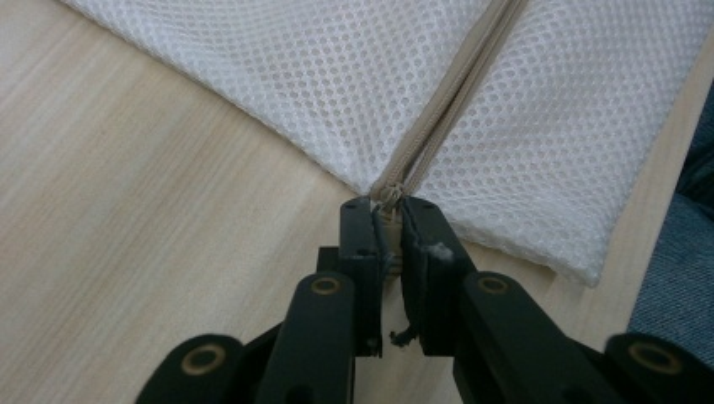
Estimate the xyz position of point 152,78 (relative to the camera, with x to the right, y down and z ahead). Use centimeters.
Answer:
(-8.1, -4.9, 14.4)

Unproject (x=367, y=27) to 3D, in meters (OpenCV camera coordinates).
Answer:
(0.005, -0.068, 0.143)

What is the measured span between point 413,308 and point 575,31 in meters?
0.125

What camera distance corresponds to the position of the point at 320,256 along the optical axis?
0.088 meters

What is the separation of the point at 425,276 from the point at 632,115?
123 mm

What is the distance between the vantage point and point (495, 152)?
13.7 cm

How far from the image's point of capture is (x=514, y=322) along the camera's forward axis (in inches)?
2.38

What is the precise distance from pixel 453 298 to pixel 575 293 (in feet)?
0.285

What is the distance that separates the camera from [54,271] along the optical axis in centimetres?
12.6

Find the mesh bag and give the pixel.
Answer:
(546, 127)

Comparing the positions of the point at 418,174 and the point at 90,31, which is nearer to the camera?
the point at 418,174

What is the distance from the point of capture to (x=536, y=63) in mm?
135

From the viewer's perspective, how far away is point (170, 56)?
142mm

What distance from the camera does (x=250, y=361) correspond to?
61 mm

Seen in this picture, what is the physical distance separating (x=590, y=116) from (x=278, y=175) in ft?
0.401

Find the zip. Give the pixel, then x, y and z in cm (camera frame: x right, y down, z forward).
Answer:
(447,110), at (3.4, -3.4, 13.4)

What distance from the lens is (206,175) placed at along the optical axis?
0.136 meters
